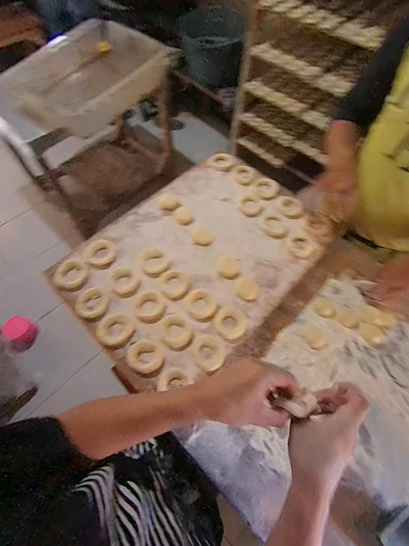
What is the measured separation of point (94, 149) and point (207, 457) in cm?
198.0

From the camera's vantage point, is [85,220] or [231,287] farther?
[85,220]

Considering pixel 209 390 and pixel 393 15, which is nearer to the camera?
pixel 209 390

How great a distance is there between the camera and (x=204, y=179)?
723 millimetres

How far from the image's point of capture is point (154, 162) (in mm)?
2149

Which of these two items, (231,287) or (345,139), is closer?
(231,287)

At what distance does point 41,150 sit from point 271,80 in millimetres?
1389

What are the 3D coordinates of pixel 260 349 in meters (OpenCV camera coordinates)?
(0.124, 0.169, 0.565)

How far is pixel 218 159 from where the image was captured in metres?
0.75

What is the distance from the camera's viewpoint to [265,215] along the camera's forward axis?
25.88 inches

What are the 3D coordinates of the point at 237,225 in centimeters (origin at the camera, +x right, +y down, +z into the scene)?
(8.3, -12.1, 64.8)

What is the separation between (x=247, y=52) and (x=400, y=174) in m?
1.49

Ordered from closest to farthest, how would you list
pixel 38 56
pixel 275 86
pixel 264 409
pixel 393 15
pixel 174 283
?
pixel 264 409
pixel 174 283
pixel 393 15
pixel 38 56
pixel 275 86

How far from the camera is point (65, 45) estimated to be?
132.3cm

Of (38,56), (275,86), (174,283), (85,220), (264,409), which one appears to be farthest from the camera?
(85,220)

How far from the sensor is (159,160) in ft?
7.06

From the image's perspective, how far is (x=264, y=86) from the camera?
1.59 metres

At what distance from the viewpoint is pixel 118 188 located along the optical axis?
6.700ft

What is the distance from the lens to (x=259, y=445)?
1.571 ft

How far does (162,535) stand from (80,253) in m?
0.52

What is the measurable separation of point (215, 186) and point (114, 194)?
157.8 centimetres

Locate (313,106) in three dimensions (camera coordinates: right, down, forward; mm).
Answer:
(639, -979, 1500)

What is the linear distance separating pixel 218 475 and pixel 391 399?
1.248 feet
